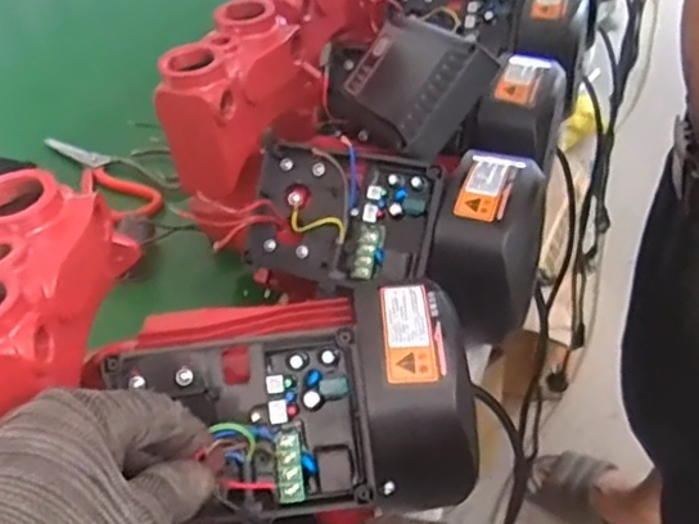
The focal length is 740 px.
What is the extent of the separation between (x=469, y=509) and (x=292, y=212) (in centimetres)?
84.2

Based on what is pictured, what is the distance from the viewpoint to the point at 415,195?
46.1 cm

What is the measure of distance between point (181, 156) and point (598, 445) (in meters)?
1.069

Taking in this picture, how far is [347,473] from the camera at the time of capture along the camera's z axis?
0.354m

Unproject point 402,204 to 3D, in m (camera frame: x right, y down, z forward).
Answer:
(0.033, -0.036, 0.459)

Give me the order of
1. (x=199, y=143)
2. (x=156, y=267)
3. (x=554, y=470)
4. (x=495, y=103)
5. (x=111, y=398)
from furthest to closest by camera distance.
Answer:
(x=554, y=470) > (x=156, y=267) > (x=495, y=103) > (x=199, y=143) > (x=111, y=398)

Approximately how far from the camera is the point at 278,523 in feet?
1.212

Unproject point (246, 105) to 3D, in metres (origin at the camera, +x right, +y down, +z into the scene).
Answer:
(-0.068, -0.103, 0.484)

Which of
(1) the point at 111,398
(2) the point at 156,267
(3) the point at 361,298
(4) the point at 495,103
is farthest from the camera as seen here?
(2) the point at 156,267

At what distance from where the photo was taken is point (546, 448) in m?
1.417

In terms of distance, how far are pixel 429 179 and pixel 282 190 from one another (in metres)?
0.109

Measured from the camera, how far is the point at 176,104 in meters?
0.453

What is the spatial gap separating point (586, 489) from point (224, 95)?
0.968 meters

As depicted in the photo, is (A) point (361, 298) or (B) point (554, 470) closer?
(A) point (361, 298)

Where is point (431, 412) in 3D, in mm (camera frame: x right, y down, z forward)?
(40, 74, 364)

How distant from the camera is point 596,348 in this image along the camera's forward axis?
58.59 inches

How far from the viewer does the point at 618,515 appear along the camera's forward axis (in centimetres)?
115.5

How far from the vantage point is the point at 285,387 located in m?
0.361

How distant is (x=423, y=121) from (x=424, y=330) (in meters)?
0.158

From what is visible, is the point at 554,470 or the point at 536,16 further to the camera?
the point at 554,470

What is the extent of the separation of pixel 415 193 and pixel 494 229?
0.053 metres

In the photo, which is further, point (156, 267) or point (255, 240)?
point (156, 267)

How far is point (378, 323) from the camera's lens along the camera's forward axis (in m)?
0.390
